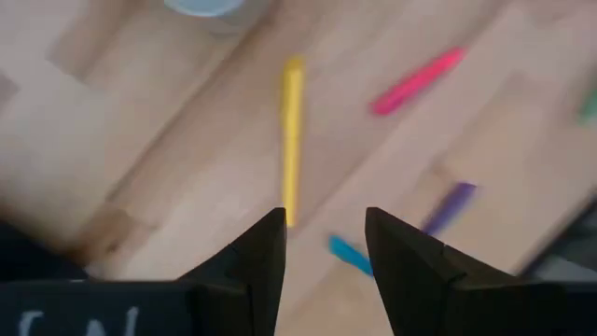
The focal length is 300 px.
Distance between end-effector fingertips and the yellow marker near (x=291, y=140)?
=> about 14.0 centimetres
